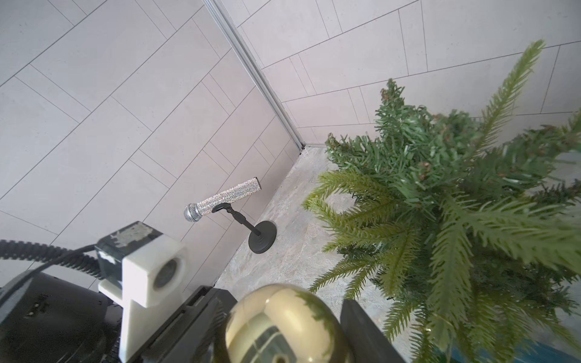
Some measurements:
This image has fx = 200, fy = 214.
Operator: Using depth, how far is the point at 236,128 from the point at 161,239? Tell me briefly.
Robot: About 63.5 cm, straight-line.
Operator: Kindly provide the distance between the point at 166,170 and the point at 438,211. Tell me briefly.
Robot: Best guess: 67.9 cm.
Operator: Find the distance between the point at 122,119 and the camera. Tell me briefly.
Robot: Maybe 54.3 cm.
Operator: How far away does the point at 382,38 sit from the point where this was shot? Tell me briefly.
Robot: It's about 43.7 cm away.
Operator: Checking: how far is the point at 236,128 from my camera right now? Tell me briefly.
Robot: It's 73.7 cm away.
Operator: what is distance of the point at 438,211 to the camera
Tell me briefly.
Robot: Looks like 16.0 cm.
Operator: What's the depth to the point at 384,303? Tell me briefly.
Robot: Its depth is about 42.1 cm.
